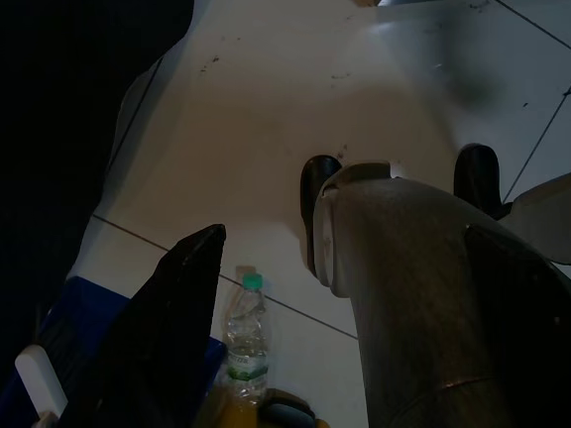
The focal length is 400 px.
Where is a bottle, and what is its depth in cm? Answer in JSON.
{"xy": [248, 368], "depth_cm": 56.6}
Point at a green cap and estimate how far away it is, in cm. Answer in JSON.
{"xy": [252, 281], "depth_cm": 58.6}
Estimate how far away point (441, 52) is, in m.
0.595
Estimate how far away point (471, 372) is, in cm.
9.2
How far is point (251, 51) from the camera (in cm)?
56.8
